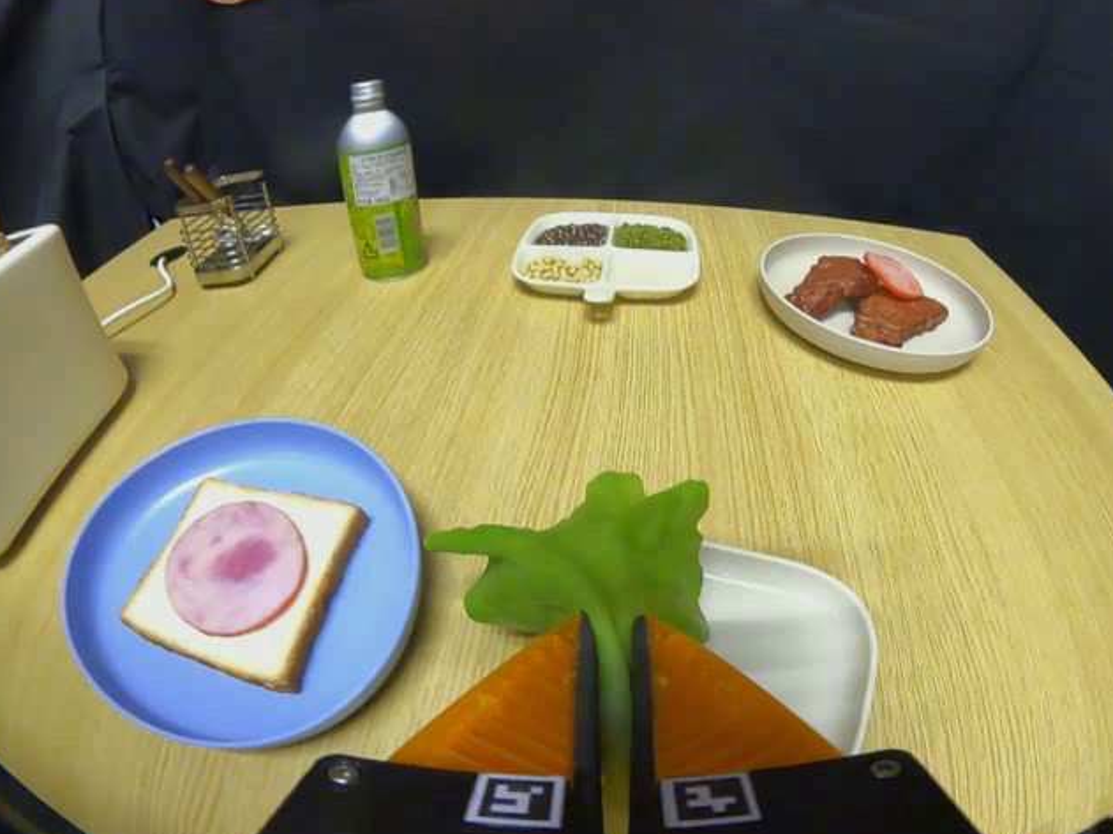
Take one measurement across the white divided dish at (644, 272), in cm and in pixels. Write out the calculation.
Physical span ≈ 16.4 cm
Opposite edges: (512, 257), (699, 257)
Span in pixels = 699 - 512 = 187 px
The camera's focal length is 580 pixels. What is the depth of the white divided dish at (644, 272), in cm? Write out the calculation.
Depth = focal length * physical span / span in pixels = 580 * 16.4 / 187 = 50.9 cm
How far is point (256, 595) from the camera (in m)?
0.199
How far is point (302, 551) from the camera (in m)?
0.223
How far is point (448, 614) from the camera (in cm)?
23.1
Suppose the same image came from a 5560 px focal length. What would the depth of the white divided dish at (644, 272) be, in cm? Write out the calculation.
Depth = focal length * physical span / span in pixels = 5560 * 16.4 / 187 = 487.6 cm
